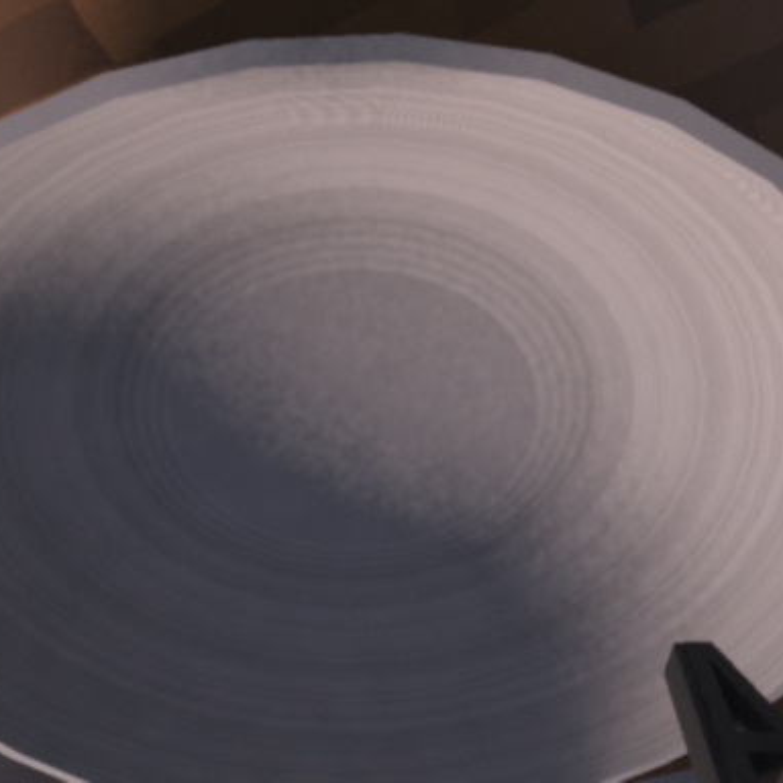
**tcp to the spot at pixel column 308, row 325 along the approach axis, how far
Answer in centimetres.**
~6.5 cm

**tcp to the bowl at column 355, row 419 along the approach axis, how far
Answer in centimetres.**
~6.6 cm

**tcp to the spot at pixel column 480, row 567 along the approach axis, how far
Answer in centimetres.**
~6.5 cm

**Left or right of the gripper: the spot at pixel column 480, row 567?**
right

